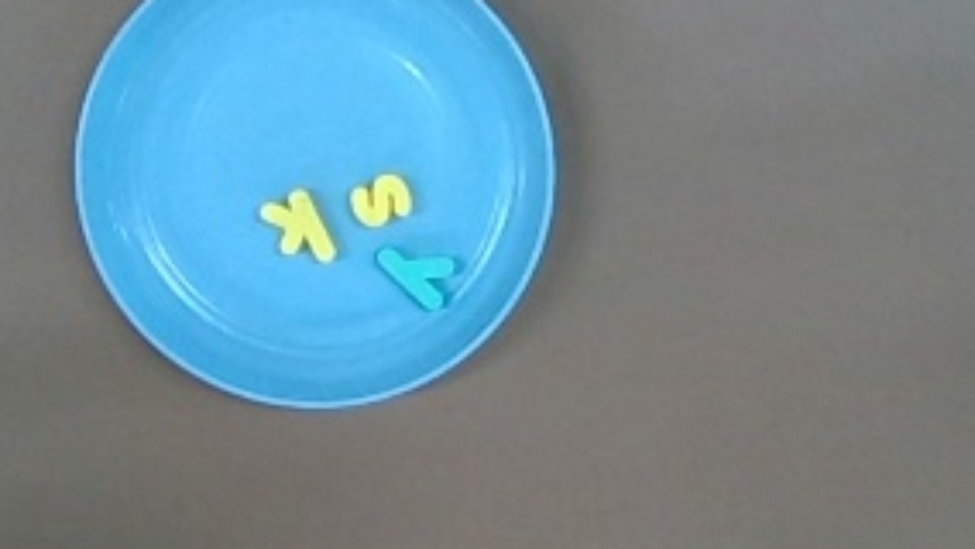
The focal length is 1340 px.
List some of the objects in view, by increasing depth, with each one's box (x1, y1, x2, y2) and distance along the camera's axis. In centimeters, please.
1. yellow letter: [350, 172, 415, 226]; 56.6 cm
2. blue letter: [374, 247, 457, 312]; 56.6 cm
3. yellow letter: [261, 189, 336, 264]; 56.6 cm

